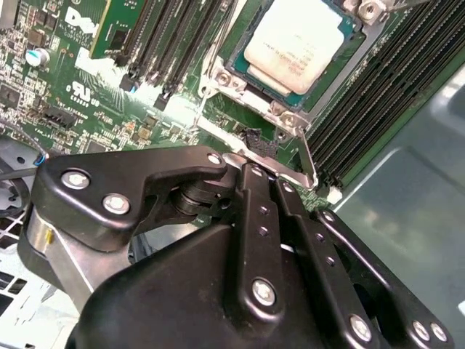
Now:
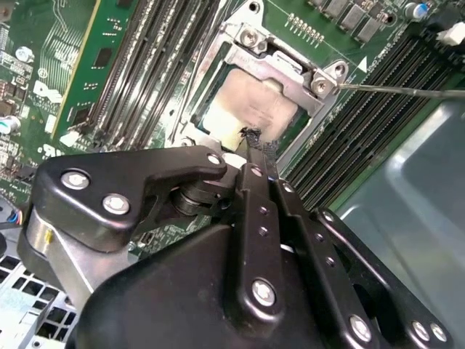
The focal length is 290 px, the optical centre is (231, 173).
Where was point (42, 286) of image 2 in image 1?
hidden
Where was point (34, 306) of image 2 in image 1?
hidden
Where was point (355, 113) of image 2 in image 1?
[402, 44]
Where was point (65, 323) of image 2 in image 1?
hidden
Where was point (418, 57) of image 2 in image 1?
out of view
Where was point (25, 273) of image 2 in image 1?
hidden
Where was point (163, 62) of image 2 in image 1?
out of view
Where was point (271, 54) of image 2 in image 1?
out of view
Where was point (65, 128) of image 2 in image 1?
[103, 49]
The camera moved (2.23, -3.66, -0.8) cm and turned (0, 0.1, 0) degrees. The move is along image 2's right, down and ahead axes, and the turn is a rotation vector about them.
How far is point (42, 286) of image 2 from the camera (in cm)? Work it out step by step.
Match in image 1: hidden, so can't triangulate
Depth by eye ≈ 23.1 cm
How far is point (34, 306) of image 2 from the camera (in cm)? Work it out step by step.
Match in image 1: hidden, so can't triangulate
Depth by eye ≈ 21.8 cm
